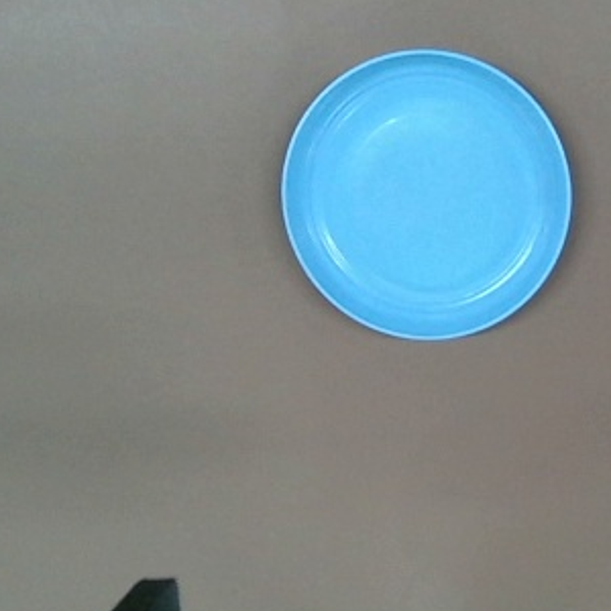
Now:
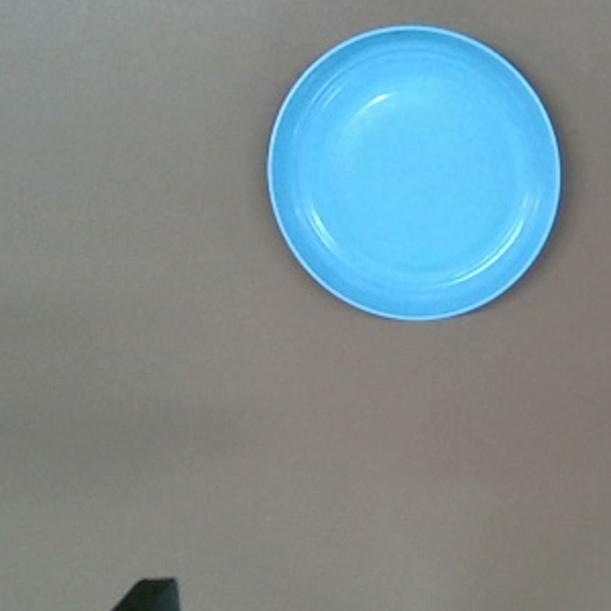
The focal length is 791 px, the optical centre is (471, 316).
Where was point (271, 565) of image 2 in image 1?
[274, 581]
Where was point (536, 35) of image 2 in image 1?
[549, 61]
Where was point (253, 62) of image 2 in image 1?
[269, 81]
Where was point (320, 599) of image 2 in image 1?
out of view
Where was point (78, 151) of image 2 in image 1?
[93, 166]
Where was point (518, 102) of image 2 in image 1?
[530, 126]
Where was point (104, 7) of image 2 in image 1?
[123, 25]
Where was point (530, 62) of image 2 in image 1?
[543, 87]
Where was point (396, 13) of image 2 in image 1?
[411, 36]
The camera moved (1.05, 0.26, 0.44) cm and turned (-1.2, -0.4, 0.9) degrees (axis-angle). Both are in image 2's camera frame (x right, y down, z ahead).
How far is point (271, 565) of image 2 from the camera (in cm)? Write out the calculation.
Match in image 1: (274, 581)
Lens distortion: small
Corrected for the turn = (274, 581) rotated by (1.2, 0.4, -0.9) degrees = (285, 565)
Disparity in x = 285 − 271 = 14 px
Pixels from centre = 285 − 471 = -186 px
Depth = (focal length × move right − pixels from centre × move ahead) ÷ disparity = (791 × 1.05 − (-186) × 0.44) ÷ 14 = (830.55 − (-81.84)) ÷ 14 = 912.39 ÷ 14 = 65.2 cm
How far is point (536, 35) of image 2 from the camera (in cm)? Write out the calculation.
Match in image 1: (549, 61)
Lens distortion: small
Corrected for the turn = (549, 61) rotated by (1.2, 0.4, -0.9) degrees = (551, 41)
Disparity in x = 551 − 536 = 15 px
Pixels from centre = 551 − 471 = 80 px
Depth = (focal length × move right − pixels from centre × move ahead) ÷ disparity = (791 × 1.05 − 80 × 0.44) ÷ 15 = (830.55 − 35.2) ÷ 15 = 795.35 ÷ 15 = 53.0 cm
